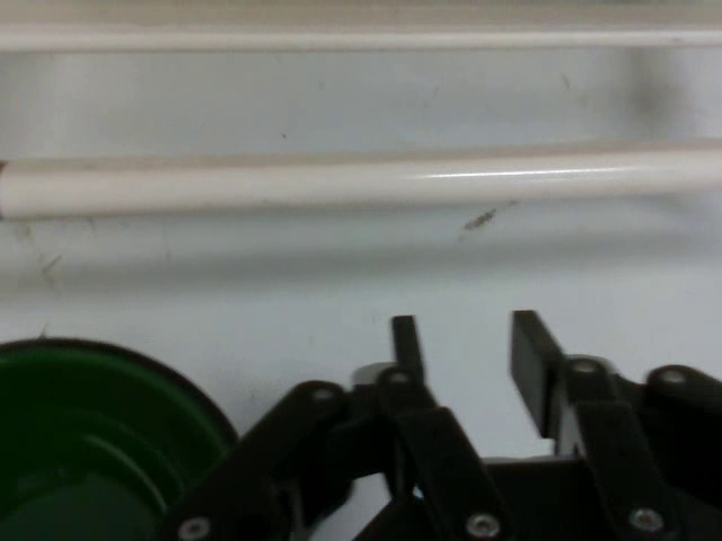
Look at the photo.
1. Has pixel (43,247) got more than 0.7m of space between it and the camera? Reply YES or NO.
NO
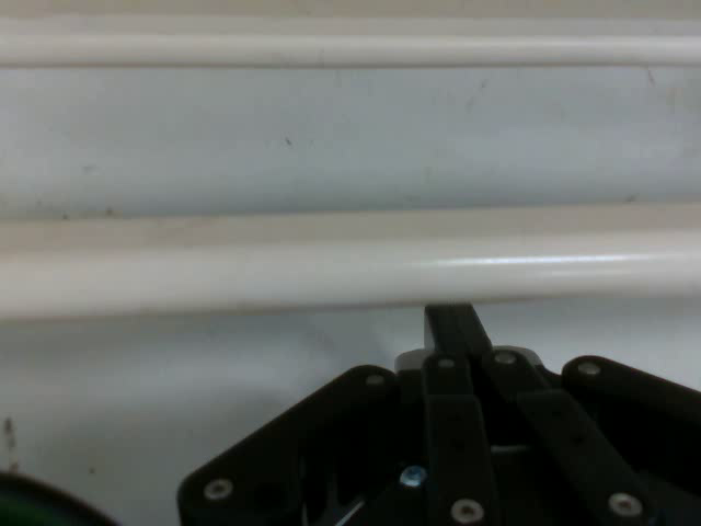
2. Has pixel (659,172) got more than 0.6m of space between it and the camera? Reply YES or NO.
NO
